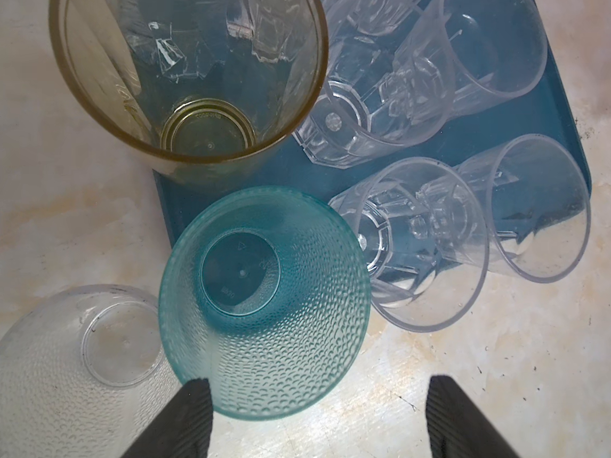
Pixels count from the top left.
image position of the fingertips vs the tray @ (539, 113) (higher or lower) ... lower
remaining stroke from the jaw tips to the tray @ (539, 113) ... 29.0 centimetres
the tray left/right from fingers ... 22.3 centimetres to the right
